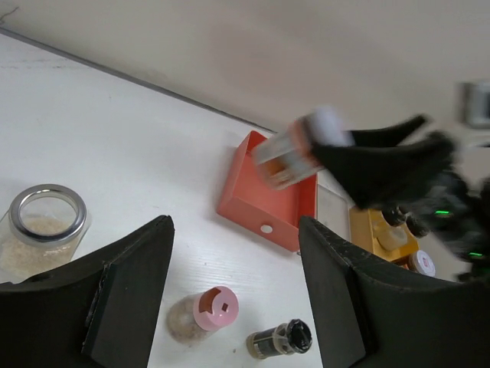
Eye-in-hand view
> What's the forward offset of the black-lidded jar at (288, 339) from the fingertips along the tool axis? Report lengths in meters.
0.009m.
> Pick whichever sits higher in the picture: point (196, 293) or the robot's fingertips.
The robot's fingertips.
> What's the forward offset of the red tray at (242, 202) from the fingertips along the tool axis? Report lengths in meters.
0.224m.
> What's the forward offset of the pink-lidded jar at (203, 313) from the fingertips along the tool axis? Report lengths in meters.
0.023m.
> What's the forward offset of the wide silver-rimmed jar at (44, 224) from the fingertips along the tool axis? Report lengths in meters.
0.125m.
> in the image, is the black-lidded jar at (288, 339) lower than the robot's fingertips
Yes.
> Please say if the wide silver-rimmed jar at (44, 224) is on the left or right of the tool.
Left.
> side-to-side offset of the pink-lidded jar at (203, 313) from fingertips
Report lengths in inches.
1.8in left.
